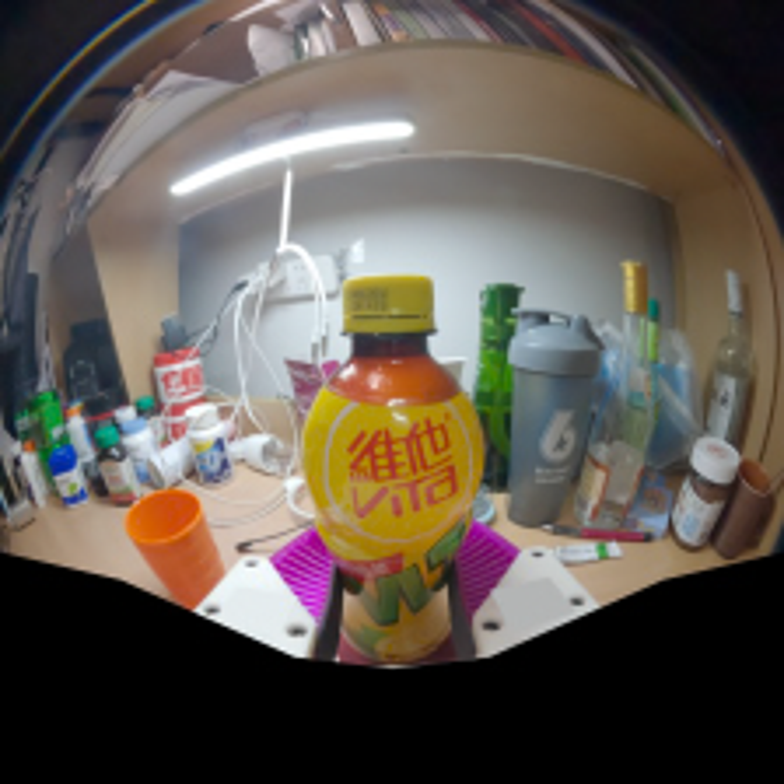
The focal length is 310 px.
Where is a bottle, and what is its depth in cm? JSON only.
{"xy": [390, 456], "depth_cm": 7.0}
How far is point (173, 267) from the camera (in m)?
0.472
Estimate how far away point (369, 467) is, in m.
0.071
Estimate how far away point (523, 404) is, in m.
0.269
